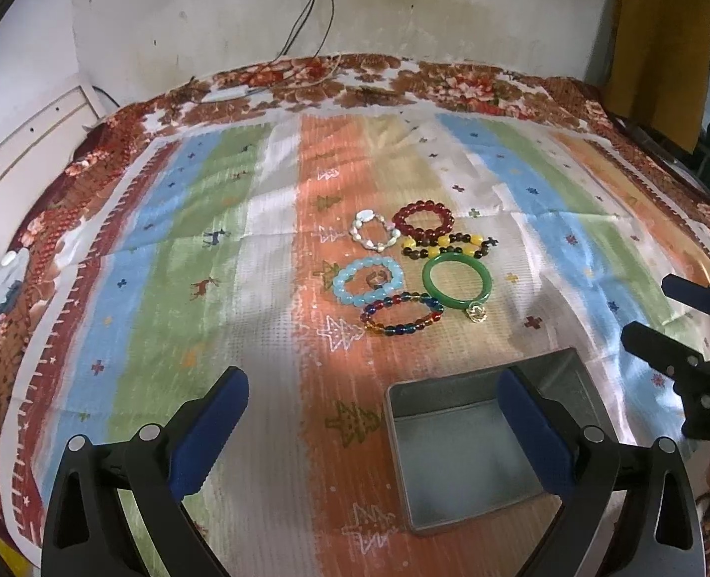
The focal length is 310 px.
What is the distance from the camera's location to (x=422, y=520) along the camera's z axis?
0.163 metres

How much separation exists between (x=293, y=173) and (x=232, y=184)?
98 millimetres

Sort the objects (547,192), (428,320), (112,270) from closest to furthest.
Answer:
(428,320), (112,270), (547,192)

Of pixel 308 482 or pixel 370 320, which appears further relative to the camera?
pixel 370 320

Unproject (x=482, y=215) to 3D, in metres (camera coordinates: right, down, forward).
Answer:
(0.169, -0.098, 0.375)

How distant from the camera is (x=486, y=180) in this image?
1.407ft

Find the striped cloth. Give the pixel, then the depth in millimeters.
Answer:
[178, 254], 333 millimeters

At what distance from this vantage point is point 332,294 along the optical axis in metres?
0.298

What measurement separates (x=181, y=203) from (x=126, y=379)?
28.7cm

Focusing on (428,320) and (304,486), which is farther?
(428,320)

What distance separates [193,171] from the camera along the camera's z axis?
47.3 centimetres

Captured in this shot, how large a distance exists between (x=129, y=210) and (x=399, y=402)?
518 millimetres

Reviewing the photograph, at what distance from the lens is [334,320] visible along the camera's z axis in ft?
0.912

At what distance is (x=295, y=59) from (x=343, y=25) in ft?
0.642

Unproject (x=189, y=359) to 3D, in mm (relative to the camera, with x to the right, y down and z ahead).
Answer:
(-152, 64, 246)

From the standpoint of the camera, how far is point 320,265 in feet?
1.062

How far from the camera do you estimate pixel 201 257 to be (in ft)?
1.079

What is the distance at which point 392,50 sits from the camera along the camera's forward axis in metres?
0.801
